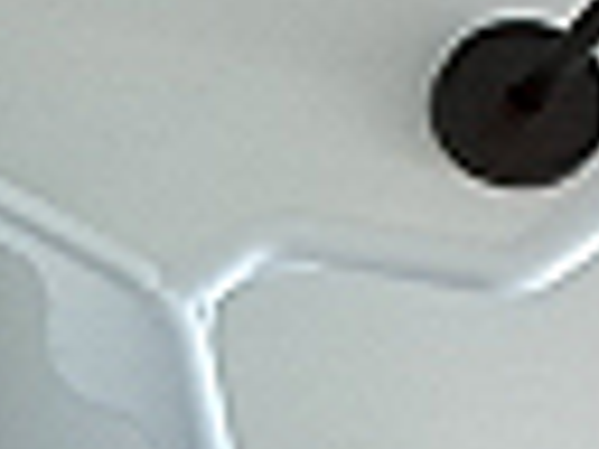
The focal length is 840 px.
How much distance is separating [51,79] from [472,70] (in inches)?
3.83

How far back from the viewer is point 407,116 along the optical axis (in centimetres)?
20.2

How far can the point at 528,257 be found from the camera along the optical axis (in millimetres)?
194

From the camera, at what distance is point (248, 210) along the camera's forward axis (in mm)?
191

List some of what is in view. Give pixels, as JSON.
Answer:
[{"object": "black round rail bracket", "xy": [519, 98]}, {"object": "thin white clothes hanger", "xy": [191, 388]}]

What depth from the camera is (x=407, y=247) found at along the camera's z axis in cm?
19.2

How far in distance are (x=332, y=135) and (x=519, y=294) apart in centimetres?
5.5

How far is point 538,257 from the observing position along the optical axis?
0.637 feet

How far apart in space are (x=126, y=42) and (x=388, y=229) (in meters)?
0.075

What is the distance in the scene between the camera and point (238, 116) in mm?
197

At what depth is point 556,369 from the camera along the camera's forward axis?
189 mm

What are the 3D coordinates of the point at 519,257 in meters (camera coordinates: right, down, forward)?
(0.048, 0.008, 0.194)

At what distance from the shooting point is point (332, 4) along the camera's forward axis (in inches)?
8.14

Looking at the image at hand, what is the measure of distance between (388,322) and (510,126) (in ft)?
0.174

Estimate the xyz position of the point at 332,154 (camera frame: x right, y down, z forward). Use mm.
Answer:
(7, -16, 197)
